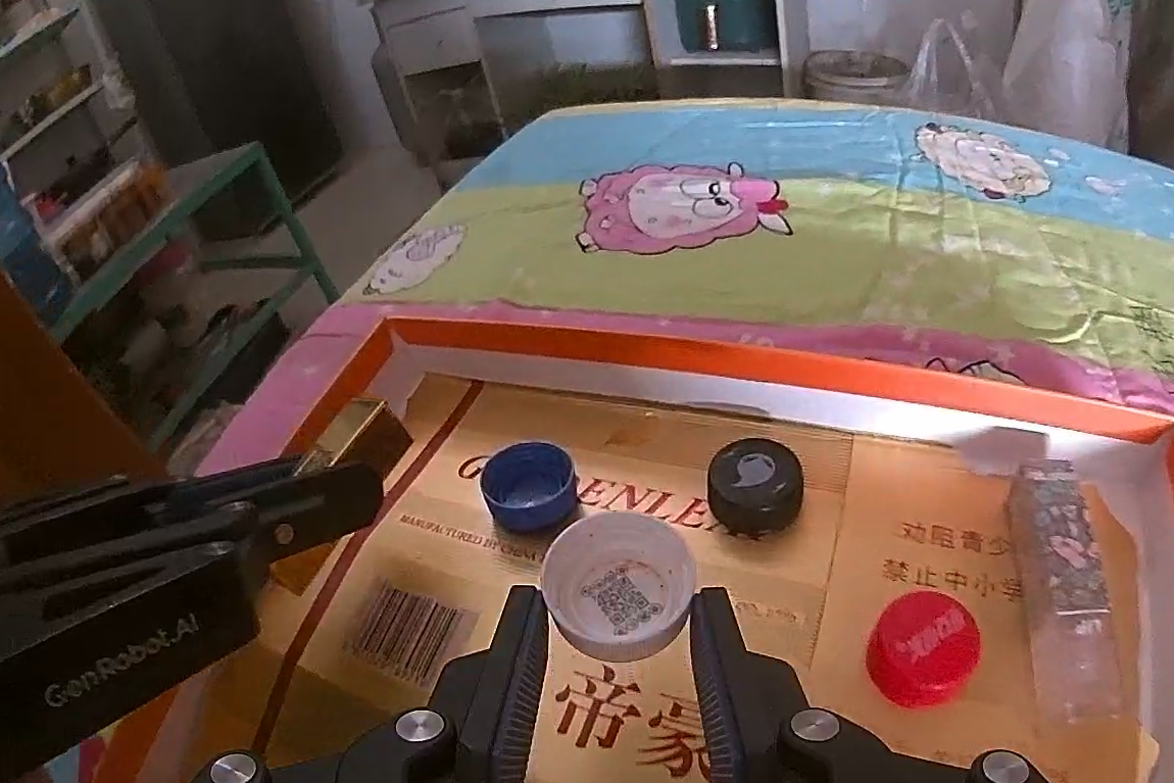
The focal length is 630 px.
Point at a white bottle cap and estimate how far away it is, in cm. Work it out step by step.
Pixel: (618, 582)
Edges: (593, 658), (640, 514)
Apparent size = √((640 − 593)² + (658 − 514)²) = 151 px
True size ≈ 3.1 cm
Distance from the camera = focal length × true size / apparent size = 630 × 3.1 / 151 = 12.9 cm
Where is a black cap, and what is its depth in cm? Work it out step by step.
Pixel: (754, 487)
Edges: (755, 438), (755, 538)
Apparent size = 538 − 438 = 100 px
True size ≈ 3.1 cm
Distance from the camera = focal length × true size / apparent size = 630 × 3.1 / 100 = 19.5 cm
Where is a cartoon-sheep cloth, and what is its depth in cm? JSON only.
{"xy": [838, 252], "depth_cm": 27.5}
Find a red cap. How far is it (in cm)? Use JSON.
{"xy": [921, 646], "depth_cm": 13.9}
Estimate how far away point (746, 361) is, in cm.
19.8
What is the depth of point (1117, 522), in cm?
15.4
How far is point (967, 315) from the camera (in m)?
0.23
